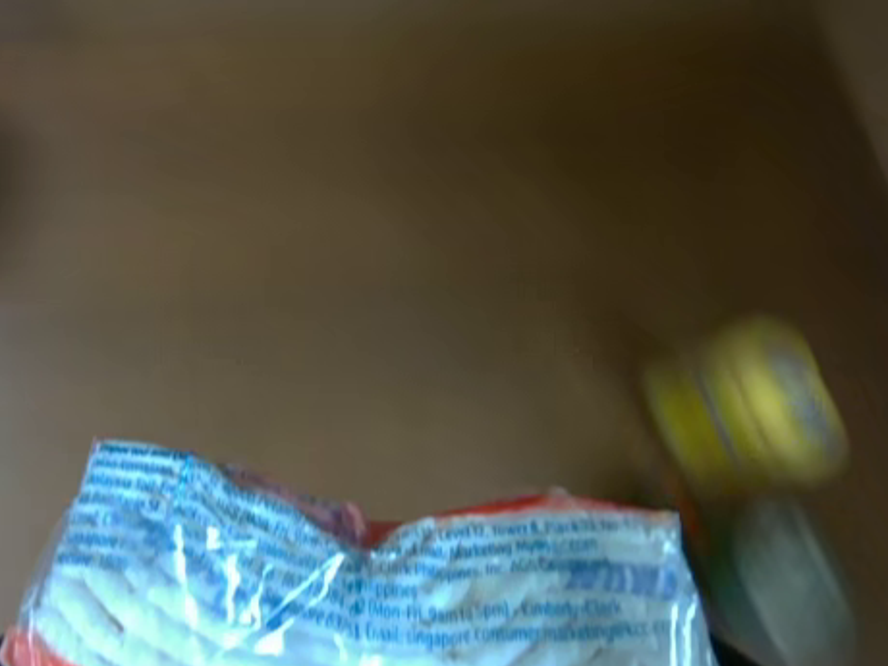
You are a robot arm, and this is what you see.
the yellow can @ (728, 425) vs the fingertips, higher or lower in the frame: higher
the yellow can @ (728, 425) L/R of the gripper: right
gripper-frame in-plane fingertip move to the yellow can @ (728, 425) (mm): 243 right, 152 down
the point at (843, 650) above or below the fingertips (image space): below
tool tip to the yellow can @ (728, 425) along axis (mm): 290
